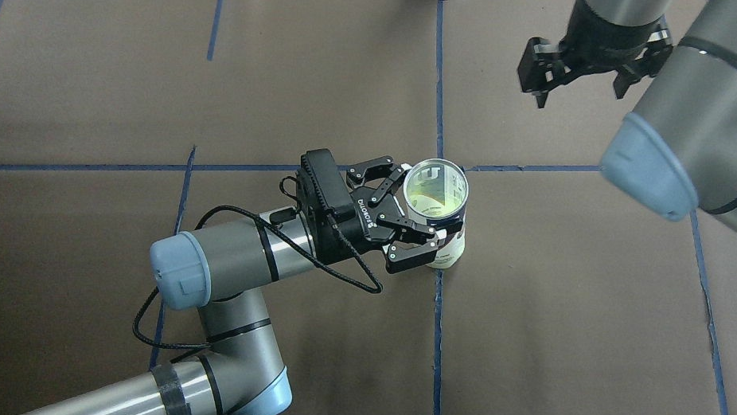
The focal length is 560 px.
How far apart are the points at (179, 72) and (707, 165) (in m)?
0.902
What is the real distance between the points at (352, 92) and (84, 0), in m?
0.538
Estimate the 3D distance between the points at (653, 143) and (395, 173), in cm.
36.5
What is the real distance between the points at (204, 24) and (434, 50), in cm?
41.5
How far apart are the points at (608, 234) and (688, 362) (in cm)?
21.6
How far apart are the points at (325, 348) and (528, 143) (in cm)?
45.4
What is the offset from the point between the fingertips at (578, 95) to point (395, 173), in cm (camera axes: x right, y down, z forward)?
-21.4, 8.5, 3.6
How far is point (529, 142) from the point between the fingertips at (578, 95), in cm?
27.6
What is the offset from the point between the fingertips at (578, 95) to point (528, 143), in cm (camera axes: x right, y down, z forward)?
-1.9, 1.1, 27.6
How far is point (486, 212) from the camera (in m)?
0.873
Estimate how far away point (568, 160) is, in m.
0.902
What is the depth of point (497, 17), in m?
1.009
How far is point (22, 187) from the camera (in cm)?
87.9
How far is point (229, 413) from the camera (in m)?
0.641
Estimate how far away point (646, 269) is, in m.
0.841
